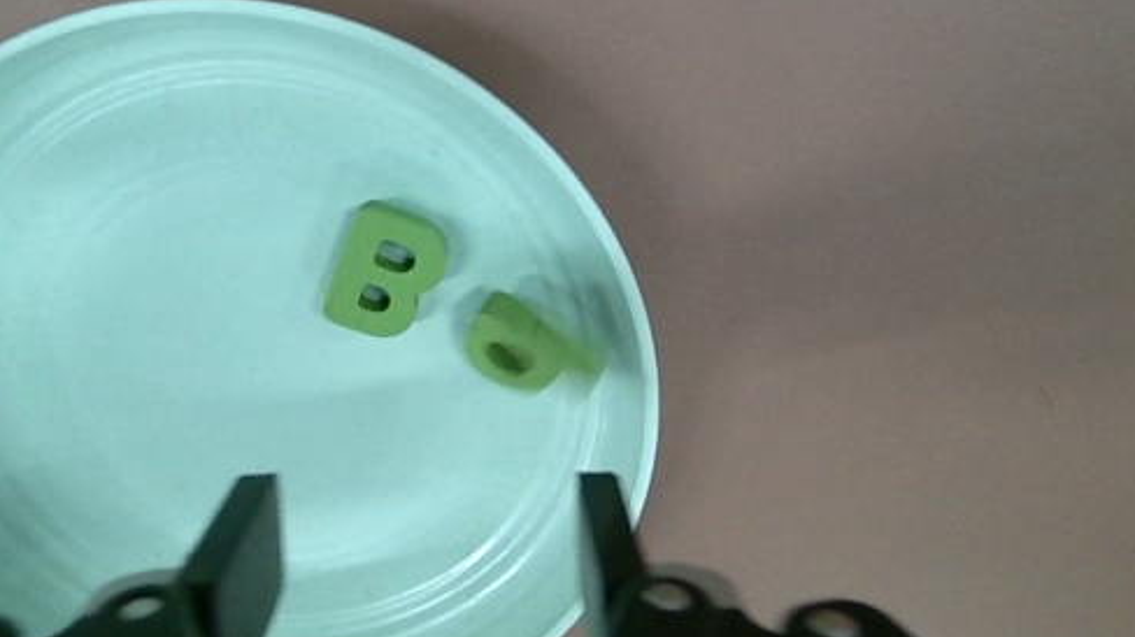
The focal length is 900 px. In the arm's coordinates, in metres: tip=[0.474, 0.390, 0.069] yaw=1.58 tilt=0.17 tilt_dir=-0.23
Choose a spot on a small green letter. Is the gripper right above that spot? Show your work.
Small green letter: pixel (396, 252)
Spot straight below the gripper: (451, 351)
Error right in the picture ≈ -0.013 m
Error up in the picture ≈ 0.026 m
Picture right, in the arm's axes = (cos(yaw), sin(yaw)) = (cos(1.58), sin(1.58)) = (-0.009, 1.000)
Picture up, in the arm's axes = (-sin(yaw), cos(yaw)) = (-1.000, -0.009)
Move = error right × picture right + error up × picture up = -0.013 × (-0.009, 1.000) + 0.026 × (-1.000, -0.009) = (-0.026, -0.013) m
Target = tip + move = (0.474, 0.390) + (-0.026, -0.013) = (0.448, 0.377) m
Distance to move = √((-0.026)² + (-0.013)²) = 0.029 m
Lined up (within 0.02 m)? 0.029 ≥ 0.02, so no
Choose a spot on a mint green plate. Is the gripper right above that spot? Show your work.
Mint green plate: pixel (75, 333)
Spot straight below the gripper: (451, 351)
Error right in the picture ≈ -0.096 m
Error up in the picture ≈ 0.003 m
Picture right, in the arm's axes = (cos(yaw), sin(yaw)) = (cos(1.58), sin(1.58)) = (-0.009, 1.000)
Picture up, in the arm's axes = (-sin(yaw), cos(yaw)) = (-1.000, -0.009)
Move = error right × picture right + error up × picture up = -0.096 × (-0.009, 1.000) + 0.003 × (-1.000, -0.009) = (-0.002, -0.096) m
Target = tip + move = (0.474, 0.390) + (-0.002, -0.096) = (0.472, 0.294) m
Distance to move = √((-0.002)² + (-0.096)²) = 0.096 m
Lined up (within 0.02 m)? 0.096 ≥ 0.02, so no
